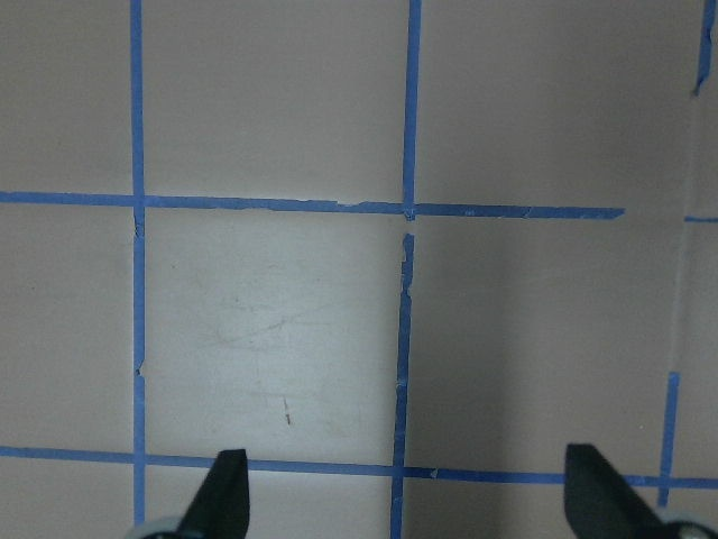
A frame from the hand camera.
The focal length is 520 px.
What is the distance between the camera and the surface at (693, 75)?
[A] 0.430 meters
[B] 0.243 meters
[A]

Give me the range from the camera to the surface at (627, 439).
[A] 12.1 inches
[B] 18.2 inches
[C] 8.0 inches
[B]

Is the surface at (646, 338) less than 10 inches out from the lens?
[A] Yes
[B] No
[B]

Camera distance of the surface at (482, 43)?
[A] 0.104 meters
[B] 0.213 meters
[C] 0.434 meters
[C]

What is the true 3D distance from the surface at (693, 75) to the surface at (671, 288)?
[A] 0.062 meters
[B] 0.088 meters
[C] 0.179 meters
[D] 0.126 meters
[C]

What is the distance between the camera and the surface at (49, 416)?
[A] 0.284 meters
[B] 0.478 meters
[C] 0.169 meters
[B]

